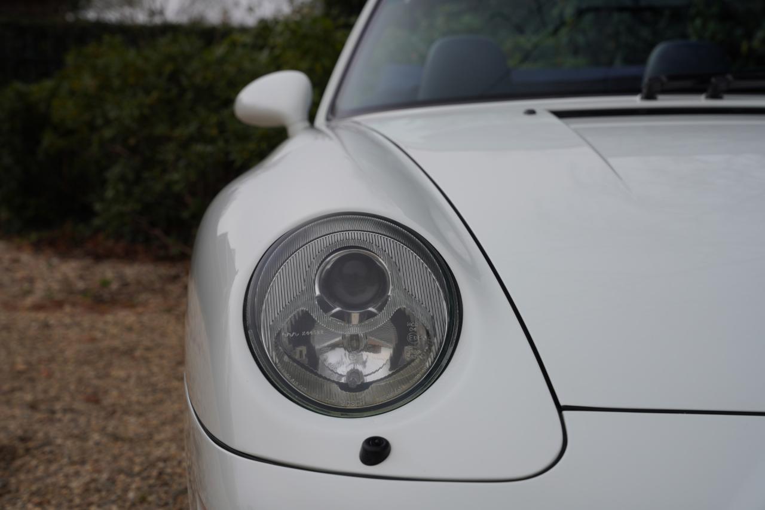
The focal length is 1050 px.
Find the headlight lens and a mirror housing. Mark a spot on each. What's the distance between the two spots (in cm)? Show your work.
Headlight lens: pixel (352, 315), depth ~ 116.6 cm
Mirror housing: pixel (276, 101), depth ~ 198.8 cm
Offset in the image plane ~ 39.7 cm
Depth offset = 198.8 - 116.6 = 82.2 cm
Total distance = sqrt(offset in the image plane**2 + depth offset**2) = sqrt(39.7**2 + 82.2**2) = 91.3 cm
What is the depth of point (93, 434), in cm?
232.6
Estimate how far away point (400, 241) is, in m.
1.19
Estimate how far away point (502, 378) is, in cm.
110.9
